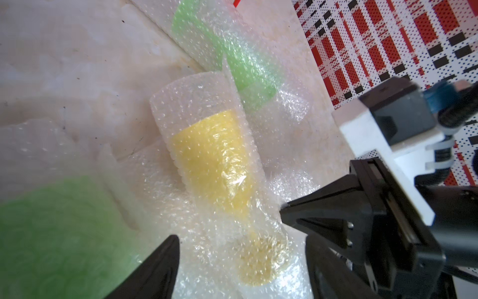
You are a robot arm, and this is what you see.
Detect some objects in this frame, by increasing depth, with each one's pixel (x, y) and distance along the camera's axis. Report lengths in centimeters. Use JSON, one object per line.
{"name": "bubble-wrapped yellow object", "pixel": [200, 118], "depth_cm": 15.7}
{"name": "bubble-wrapped green object", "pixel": [211, 34], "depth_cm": 23.0}
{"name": "red checkered woven mat", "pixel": [355, 46], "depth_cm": 52.4}

